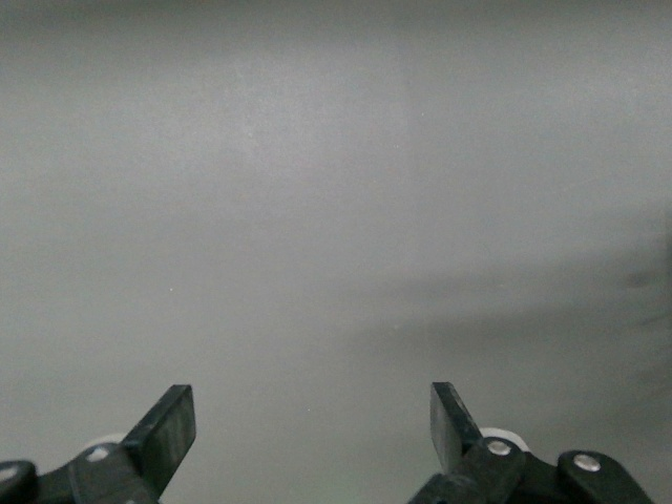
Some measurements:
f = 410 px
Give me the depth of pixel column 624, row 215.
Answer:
roughly 0.543 meters
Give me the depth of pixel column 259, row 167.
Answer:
roughly 0.553 meters
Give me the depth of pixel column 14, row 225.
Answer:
roughly 0.582 meters
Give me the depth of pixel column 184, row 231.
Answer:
roughly 0.573 meters
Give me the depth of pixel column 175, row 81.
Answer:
roughly 0.538 meters
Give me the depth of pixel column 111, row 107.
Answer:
roughly 0.547 meters
